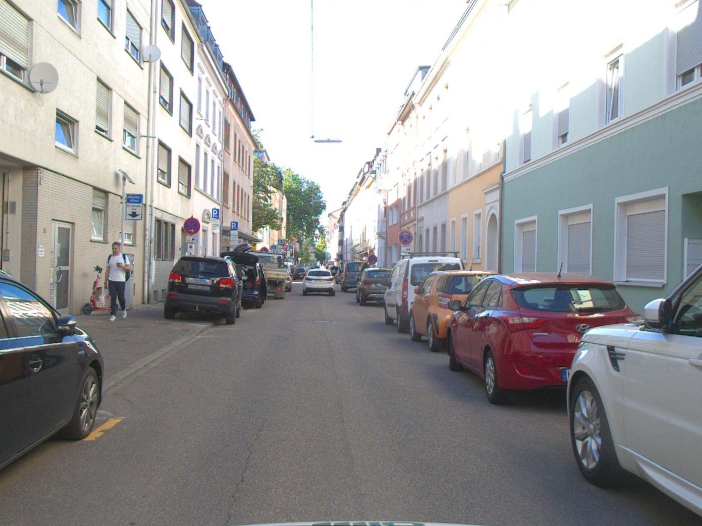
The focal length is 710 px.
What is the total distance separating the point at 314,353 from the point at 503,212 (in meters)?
12.7

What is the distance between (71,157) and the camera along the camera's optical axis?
1664 cm

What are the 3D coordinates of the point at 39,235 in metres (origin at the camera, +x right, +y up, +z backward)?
(-6.63, 0.56, -14.90)

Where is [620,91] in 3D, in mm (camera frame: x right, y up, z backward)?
(5700, 3455, -15128)

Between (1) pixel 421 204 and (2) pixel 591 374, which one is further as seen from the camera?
(1) pixel 421 204

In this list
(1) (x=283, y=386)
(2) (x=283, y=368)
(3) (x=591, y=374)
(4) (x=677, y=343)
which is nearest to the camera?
(4) (x=677, y=343)

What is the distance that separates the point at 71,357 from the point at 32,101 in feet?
33.8

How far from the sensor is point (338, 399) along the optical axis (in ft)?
26.8

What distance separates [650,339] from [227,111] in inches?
1707

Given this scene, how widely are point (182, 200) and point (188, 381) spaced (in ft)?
73.3

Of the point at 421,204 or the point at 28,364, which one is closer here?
the point at 28,364

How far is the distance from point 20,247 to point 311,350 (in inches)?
270

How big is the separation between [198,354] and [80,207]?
24.3 feet

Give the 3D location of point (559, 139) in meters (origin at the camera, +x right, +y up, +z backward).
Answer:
(5.44, 3.08, -18.61)

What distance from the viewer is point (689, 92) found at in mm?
11879

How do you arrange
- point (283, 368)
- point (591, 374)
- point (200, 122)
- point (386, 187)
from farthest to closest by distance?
point (386, 187) → point (200, 122) → point (283, 368) → point (591, 374)

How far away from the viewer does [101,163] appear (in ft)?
62.6

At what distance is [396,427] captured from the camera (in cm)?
683

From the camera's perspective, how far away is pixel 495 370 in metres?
8.38

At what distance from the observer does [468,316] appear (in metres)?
10.1

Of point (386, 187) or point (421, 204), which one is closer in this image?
point (421, 204)

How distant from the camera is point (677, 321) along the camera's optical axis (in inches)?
169

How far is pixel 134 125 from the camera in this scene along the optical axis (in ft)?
74.5
